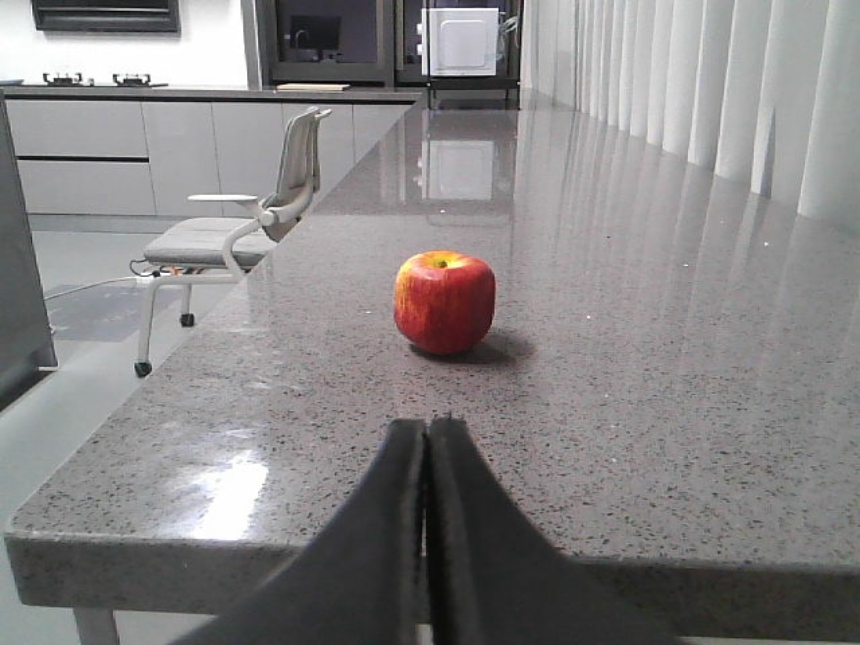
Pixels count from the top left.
Prompt: Determine the physical width of the apple. (in cm) Tell me briefly.
Response: Probably around 6.9 centimetres.

Prompt: What's the distance to the apple from the camera position in cm? Tell me briefly.
Response: 44.2 centimetres from the camera.

